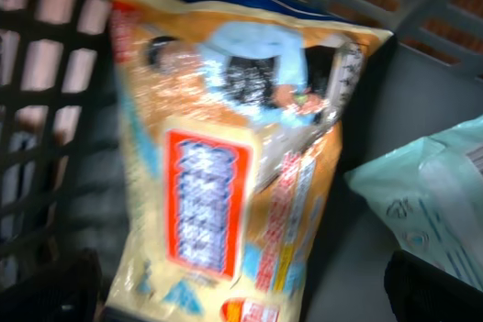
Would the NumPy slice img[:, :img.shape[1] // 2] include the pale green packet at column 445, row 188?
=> no
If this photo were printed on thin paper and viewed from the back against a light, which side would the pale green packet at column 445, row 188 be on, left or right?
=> left
